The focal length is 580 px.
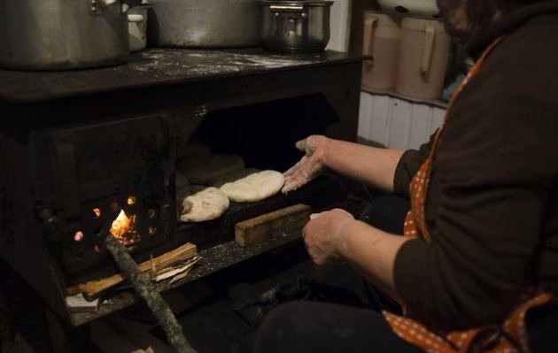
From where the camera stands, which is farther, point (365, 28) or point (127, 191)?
point (365, 28)

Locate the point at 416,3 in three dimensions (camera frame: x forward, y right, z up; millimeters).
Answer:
(2150, 515, 649)

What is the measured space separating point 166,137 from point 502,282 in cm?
80

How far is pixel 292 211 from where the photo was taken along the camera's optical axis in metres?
1.70

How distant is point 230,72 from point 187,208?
1.22 ft

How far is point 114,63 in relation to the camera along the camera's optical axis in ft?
4.60

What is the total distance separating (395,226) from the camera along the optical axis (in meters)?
1.41

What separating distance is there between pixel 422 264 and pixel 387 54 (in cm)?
153

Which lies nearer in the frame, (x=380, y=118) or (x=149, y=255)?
(x=149, y=255)

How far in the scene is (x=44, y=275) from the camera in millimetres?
1259

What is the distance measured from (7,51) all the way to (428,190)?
95 centimetres

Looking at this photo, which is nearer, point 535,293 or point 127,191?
point 535,293

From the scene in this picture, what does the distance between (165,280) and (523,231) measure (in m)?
0.88

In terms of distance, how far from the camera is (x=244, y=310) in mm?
1636

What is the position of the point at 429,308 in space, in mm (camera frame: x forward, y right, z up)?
(923, 241, -212)

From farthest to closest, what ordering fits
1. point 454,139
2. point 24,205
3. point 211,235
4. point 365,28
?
point 365,28, point 211,235, point 24,205, point 454,139

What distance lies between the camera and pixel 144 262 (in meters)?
1.41

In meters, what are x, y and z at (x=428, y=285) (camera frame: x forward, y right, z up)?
(0.92, 0.24, -0.17)

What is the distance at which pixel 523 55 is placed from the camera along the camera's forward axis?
2.78 ft

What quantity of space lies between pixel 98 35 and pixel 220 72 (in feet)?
0.95

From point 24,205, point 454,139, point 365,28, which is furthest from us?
point 365,28

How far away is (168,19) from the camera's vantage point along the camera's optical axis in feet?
5.63

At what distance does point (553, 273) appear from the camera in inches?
36.0
